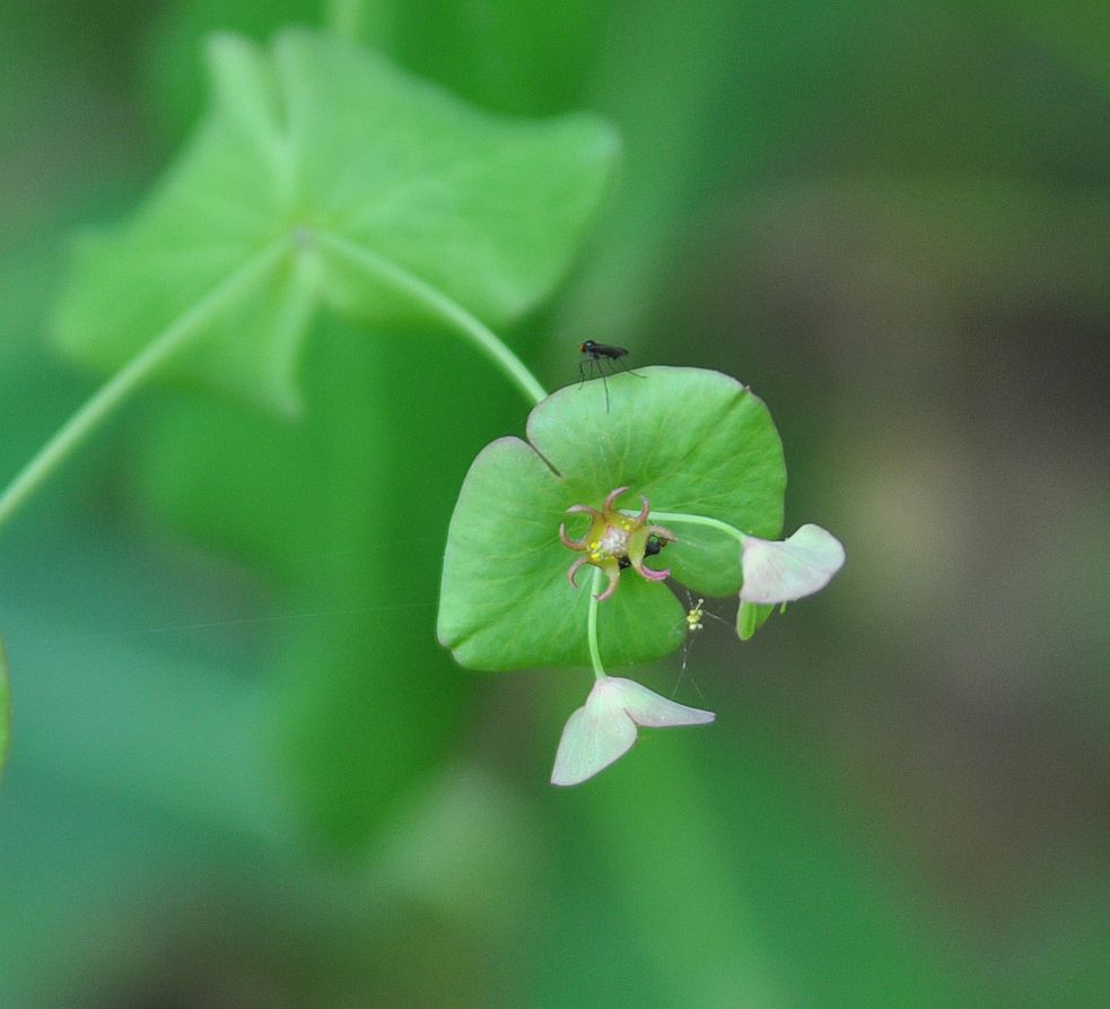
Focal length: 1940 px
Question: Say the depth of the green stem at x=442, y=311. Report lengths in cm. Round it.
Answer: I'd estimate 12 centimeters.

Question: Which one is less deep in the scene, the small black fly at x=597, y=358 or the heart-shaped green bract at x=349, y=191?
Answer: The small black fly is nearer.

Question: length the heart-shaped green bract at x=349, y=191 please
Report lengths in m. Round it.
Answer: I'd say 0.04 meters.

